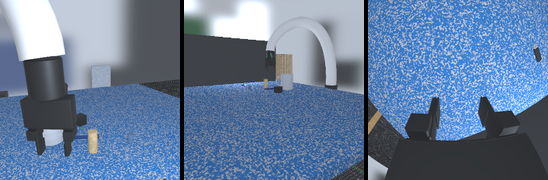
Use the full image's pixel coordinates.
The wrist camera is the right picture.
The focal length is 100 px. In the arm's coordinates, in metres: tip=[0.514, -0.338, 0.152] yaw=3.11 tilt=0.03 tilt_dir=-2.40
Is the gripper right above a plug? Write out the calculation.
Plug: at (536, 52)
Going straight down, the gripper lands at: (454, 74)
Error right in the image ≈ 0.215 m
Error up in the image ≈ 0.068 m
Image right, in the arm's axes = (cos(yaw), sin(yaw)) = (cos(3.11), sin(3.11)) = (-1.000, 0.032)
Image up, in the arm's axes = (-sin(yaw), cos(yaw)) = (-0.032, -1.000)
Move = error right × image right + error up × image up = 0.215 × (-1.000, 0.032) + 0.068 × (-0.032, -1.000) = (-0.217, -0.061) m
Goal = tip + move = (0.514, -0.338) + (-0.217, -0.061) = (0.297, -0.399) m
Distance to move = √((-0.217)² + (-0.061)²) = 0.225 m
Lined up (within 0.02 m)? 0.225 ≥ 0.02, so no
